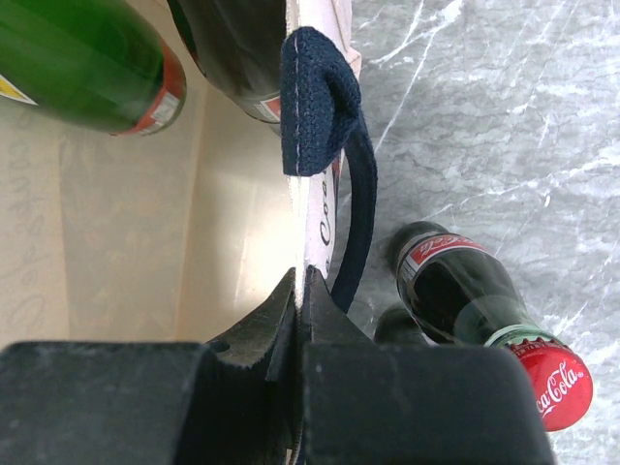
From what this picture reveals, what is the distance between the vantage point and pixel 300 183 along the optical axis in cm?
10.5

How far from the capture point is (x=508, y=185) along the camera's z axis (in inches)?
13.31

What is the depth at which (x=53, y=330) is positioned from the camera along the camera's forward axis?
0.229 metres

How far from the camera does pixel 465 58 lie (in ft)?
1.085

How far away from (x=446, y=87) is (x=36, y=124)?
11.99 inches

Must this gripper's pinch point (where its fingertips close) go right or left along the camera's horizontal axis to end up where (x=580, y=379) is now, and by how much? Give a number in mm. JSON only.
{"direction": "right", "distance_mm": 82}

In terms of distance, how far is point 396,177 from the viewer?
0.348 meters

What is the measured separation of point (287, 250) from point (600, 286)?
11.25 inches

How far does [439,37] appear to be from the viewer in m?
0.331

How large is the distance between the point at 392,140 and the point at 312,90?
0.266m

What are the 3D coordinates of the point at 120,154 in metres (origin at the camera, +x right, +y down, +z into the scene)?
(-0.142, -0.055, 0.272)

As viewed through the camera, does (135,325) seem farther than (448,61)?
No

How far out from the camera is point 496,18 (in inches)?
12.78

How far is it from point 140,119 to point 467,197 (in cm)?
27.0

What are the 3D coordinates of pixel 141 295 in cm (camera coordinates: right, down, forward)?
(-14.5, 5.4, 31.3)

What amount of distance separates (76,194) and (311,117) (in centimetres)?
20.4

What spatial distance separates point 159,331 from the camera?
34.7 centimetres

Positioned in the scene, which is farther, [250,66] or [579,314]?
[579,314]

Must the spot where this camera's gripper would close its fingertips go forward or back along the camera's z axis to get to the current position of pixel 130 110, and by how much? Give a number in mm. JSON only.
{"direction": "forward", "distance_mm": 49}

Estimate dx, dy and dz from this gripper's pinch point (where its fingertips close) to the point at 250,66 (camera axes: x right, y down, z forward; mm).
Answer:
(-23, -88, 12)

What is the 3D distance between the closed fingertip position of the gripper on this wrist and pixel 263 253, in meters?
0.222

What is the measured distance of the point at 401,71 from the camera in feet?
1.107

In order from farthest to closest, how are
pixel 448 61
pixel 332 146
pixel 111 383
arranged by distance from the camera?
pixel 448 61 → pixel 332 146 → pixel 111 383

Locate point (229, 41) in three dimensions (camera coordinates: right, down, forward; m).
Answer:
(-0.035, -0.075, 0.150)

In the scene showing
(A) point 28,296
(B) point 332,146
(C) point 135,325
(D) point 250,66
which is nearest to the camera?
(B) point 332,146

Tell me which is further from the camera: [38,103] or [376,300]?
[376,300]

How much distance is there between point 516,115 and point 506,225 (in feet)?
0.317
